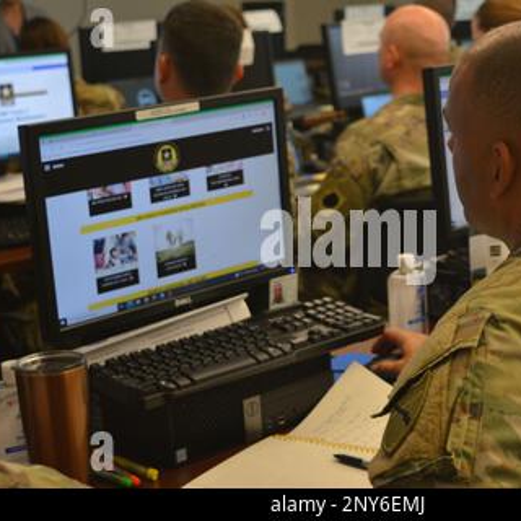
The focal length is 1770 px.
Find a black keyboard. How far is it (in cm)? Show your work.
Position in the image: (233, 354)
Opposite edges: (93, 389), (380, 318)
Size in the image = sqrt((380 - 93)^2 + (389 - 318)^2) = 296 px
Physical size: about 38.0 cm
Depth = focal length * physical size / size in the image = 1770 * 38.0 / 296 = 227.2 cm
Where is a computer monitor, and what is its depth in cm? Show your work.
Position in the image: (152, 212)
Opposite edges: (38, 277), (282, 137)
Size in the image = sqrt((282 - 38)^2 + (277 - 137)^2) = 281 px
Physical size: about 36.6 cm
Depth = focal length * physical size / size in the image = 1770 * 36.6 / 281 = 230.5 cm
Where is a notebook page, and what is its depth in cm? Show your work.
Position in the image: (313, 443)
Opposite edges: (186, 487), (389, 391)
Size in the image = sqrt((389 - 186)^2 + (487 - 391)^2) = 225 px
Physical size: about 28.0 cm
Depth = focal length * physical size / size in the image = 1770 * 28.0 / 225 = 220.3 cm
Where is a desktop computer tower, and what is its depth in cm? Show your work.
Position in the image: (214, 415)
Opposite edges: (95, 430), (331, 385)
Size in the image = sqrt((331 - 95)^2 + (430 - 385)^2) = 240 px
Physical size: about 30.1 cm
Depth = focal length * physical size / size in the image = 1770 * 30.1 / 240 = 222.0 cm
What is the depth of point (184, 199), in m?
2.334
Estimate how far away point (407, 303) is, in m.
2.570
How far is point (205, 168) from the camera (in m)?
2.357
